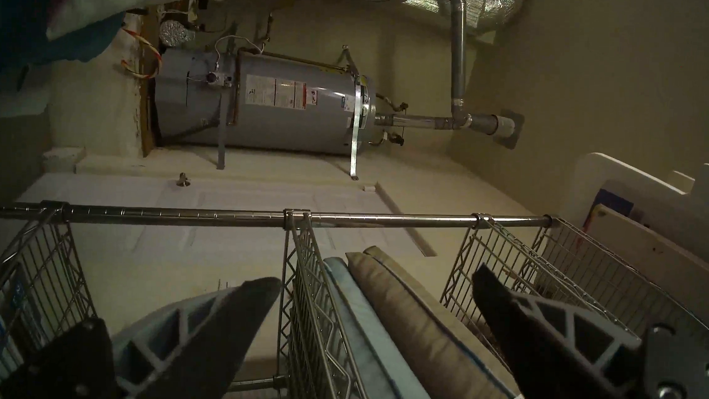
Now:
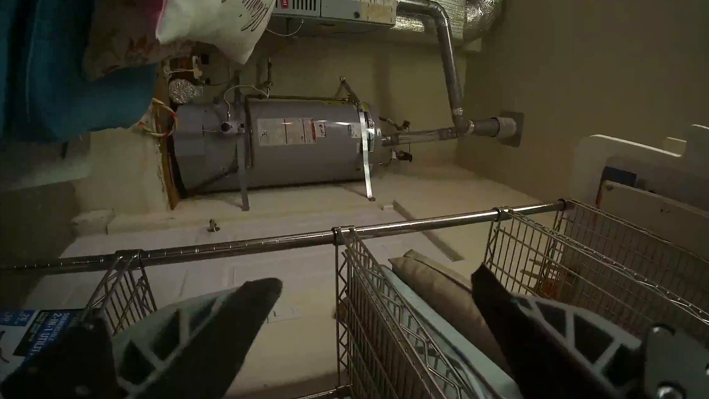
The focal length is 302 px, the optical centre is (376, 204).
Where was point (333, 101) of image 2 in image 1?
[330, 68]
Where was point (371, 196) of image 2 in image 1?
[354, 175]
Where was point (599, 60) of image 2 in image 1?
[611, 76]
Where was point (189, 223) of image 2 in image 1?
[159, 174]
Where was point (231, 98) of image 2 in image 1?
[223, 48]
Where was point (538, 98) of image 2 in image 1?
[542, 103]
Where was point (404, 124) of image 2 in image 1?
[402, 105]
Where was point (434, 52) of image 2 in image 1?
[445, 37]
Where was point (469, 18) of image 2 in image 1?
[487, 7]
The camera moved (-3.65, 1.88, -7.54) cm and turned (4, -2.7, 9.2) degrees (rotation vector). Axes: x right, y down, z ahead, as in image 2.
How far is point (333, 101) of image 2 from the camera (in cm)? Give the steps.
In image 1: (330, 68)
Lens distortion: small
With the camera's turn undone = (330, 68) rotated by (-4, 2.7, -9.2) degrees = (327, 101)
Disparity in x = 327 - 333 = -6 px, too small to triangulate
Depth ≈ 227.4 cm
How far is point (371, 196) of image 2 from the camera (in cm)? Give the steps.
In image 1: (354, 175)
Lens distortion: small
With the camera's turn undone = (354, 175) rotated by (-4, 2.7, -9.2) degrees = (366, 199)
Disparity in x = 366 - 371 = -5 px, too small to triangulate
Depth ≈ 216.8 cm
